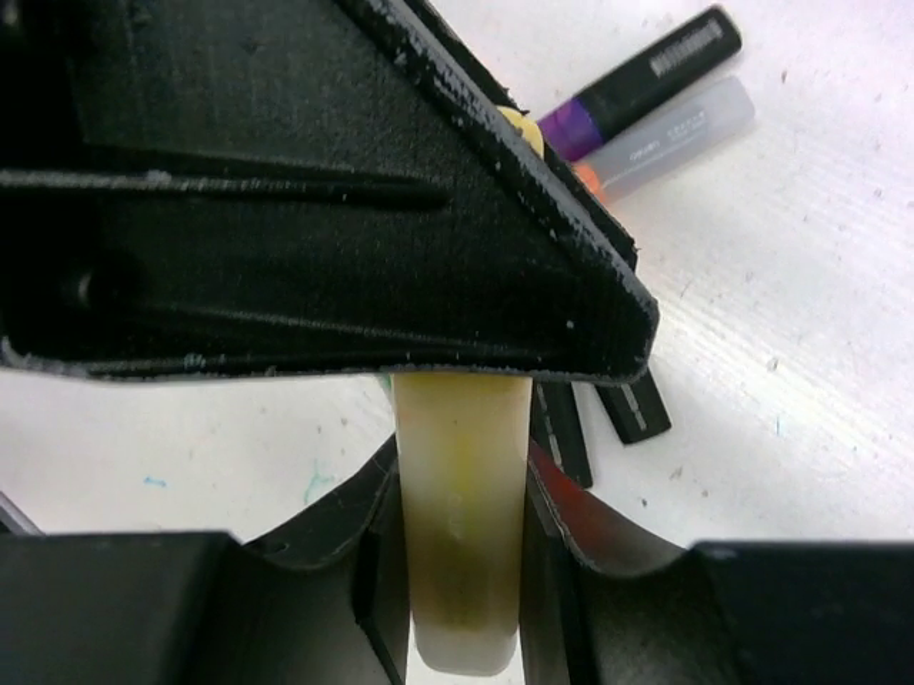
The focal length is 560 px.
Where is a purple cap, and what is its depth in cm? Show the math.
Location: (569, 129)
Edges: (555, 109), (586, 154)
Span in the image = sqrt((586 - 555)**2 + (154 - 109)**2) = 55 px
Real span ~ 2.5 cm
Distance = focal length * real span / span in the image = 560 * 2.5 / 55 = 25.5 cm
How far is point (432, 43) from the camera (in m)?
0.059
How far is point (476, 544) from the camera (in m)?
0.107
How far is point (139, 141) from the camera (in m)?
0.064
